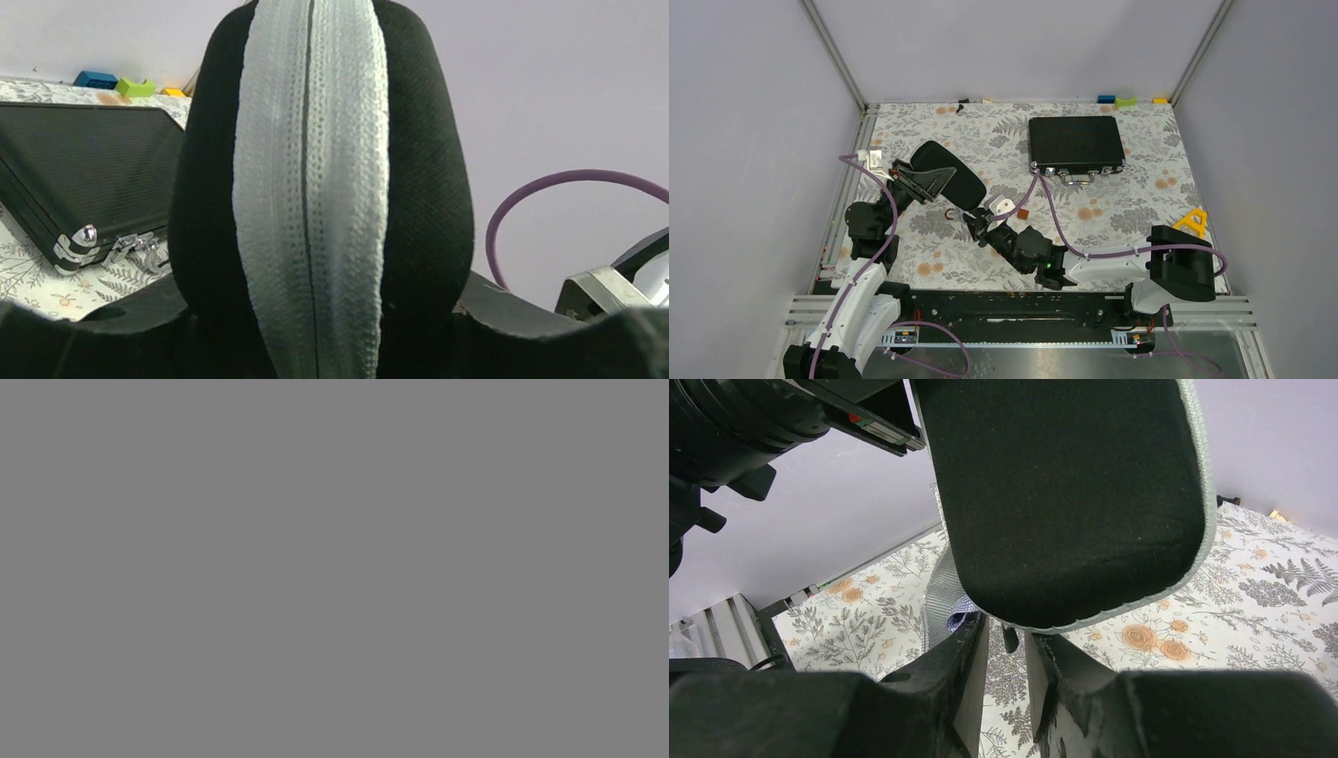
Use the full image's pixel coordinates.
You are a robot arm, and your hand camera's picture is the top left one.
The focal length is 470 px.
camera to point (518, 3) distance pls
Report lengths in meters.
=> 0.795
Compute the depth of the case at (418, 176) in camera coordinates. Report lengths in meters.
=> 0.076
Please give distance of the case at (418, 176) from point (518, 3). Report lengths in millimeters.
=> 845
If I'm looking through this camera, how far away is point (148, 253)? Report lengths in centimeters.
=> 56.9
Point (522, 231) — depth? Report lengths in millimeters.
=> 845
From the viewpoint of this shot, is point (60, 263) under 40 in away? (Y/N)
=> Y
